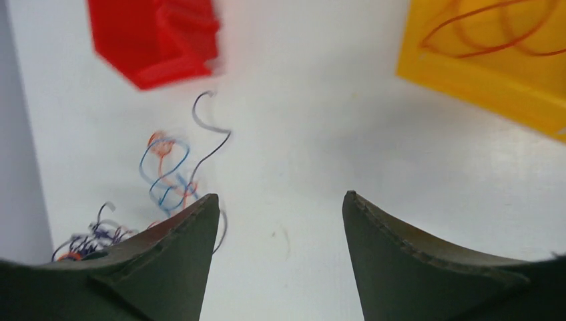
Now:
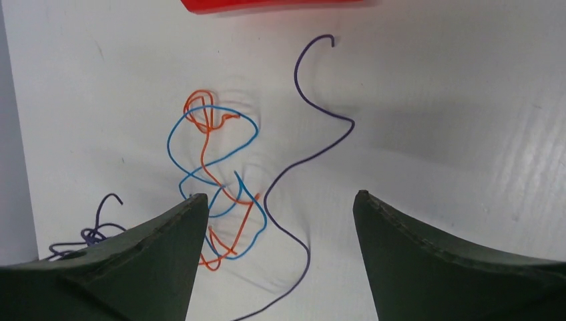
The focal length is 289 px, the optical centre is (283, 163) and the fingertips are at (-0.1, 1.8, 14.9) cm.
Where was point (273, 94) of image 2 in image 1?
[192, 127]
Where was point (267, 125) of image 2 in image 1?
[193, 144]
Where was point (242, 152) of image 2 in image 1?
[183, 164]
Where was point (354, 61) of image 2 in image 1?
[223, 102]
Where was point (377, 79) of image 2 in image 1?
[235, 109]
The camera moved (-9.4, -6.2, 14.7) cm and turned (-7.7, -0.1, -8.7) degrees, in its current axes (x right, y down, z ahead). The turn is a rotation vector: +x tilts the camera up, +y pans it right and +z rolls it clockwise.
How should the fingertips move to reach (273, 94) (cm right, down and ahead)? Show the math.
Match in image 1: (192, 127)
Lens distortion: small
Corrected for the turn = (192, 127) rotated by (7.7, 0.1, 8.7) degrees = (200, 73)
Shift in x = 200 - 273 = -73 px
Pixels from centre = 200 - 283 = -83 px
Depth = (focal length * move right - pixels from centre * move ahead) / shift = (289 * (-9.4) - (-83) * 14.7) / (-73) = (-2716.6 - (-1220.1)) / (-73) = -1496.5 / (-73) = 20.5 cm
Right of the camera = (x - centre x) * depth / focal length = (273 - 283) * 20.5 / 289 = -0.7 cm
Down from the camera = (y - centre y) * depth / focal length = (94 - 163) * 20.5 / 289 = -4.9 cm
Offset = (right, down, depth) - fingertips = (-0.7, -4.9, 20.5) - (-0.1, 1.8, 14.9) = (-0.6, -6.7, 5.6) cm
Between the fingers? no
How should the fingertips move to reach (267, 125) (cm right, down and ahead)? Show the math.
Match in image 1: (193, 144)
Lens distortion: small
Corrected for the turn = (193, 144) rotated by (7.7, 0.1, 8.7) degrees = (199, 91)
Shift in x = 199 - 267 = -68 px
Pixels from centre = 199 - 283 = -84 px
Depth = (focal length * move right - pixels from centre * move ahead) / shift = (289 * (-9.4) - (-84) * 14.7) / (-68) = (-2716.6 - (-1234.8)) / (-68) = -1481.8 / (-68) = 21.8 cm
Right of the camera = (x - centre x) * depth / focal length = (267 - 283) * 21.8 / 289 = -1.2 cm
Down from the camera = (y - centre y) * depth / focal length = (125 - 163) * 21.8 / 289 = -2.9 cm
Offset = (right, down, depth) - fingertips = (-1.2, -2.9, 21.8) - (-0.1, 1.8, 14.9) = (-1.1, -4.7, 6.9) cm
Between the fingers? no
